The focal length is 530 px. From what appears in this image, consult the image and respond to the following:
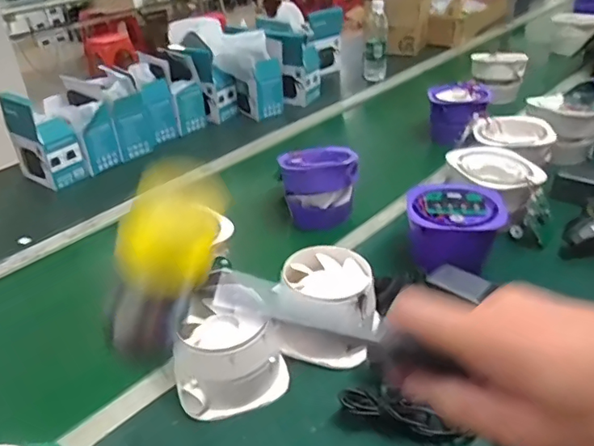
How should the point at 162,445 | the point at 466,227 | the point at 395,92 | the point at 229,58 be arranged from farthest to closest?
the point at 395,92 > the point at 229,58 > the point at 466,227 > the point at 162,445

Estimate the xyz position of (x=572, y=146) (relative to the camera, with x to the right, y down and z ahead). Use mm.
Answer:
(542, -149, 1076)

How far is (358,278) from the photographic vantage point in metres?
0.695

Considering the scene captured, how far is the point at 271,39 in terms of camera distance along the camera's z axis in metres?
1.349

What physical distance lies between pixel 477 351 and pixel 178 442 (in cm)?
46.1

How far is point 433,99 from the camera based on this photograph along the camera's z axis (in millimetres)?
1220

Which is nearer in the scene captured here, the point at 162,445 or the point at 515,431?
the point at 515,431

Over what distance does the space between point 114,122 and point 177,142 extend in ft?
0.687

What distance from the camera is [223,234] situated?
0.783m

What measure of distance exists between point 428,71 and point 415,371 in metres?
1.607

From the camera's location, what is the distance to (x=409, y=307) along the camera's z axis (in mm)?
237

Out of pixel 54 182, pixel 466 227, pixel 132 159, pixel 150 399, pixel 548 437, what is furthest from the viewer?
pixel 132 159

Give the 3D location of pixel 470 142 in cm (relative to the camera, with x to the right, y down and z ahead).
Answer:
(32.6, -15.2, 101.9)

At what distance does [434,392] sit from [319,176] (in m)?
0.697

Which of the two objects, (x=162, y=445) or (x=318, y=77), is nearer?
(x=162, y=445)

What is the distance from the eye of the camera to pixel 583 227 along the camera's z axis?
0.833m

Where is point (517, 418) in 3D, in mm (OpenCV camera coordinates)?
(89, 79, 215)

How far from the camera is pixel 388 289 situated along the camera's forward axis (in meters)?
0.757

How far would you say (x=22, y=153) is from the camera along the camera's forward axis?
1.106 m

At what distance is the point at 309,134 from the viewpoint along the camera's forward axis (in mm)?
1570

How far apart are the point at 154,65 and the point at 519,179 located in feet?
2.744

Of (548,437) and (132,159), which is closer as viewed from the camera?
(548,437)

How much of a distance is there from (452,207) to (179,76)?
78.7 centimetres
